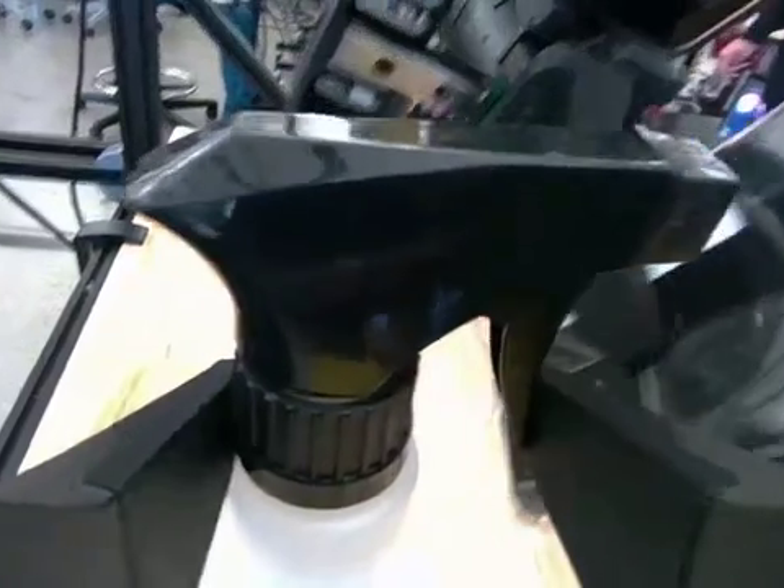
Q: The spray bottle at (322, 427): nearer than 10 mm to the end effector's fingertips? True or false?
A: False
